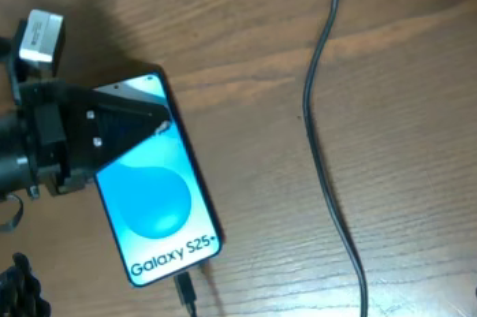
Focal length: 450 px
> to reach the phone do the jaws go right? Answer yes or no.
no
> Project the fingertip-to-phone vector onto the approach axis: how long is it in cm? Number only.
23.0
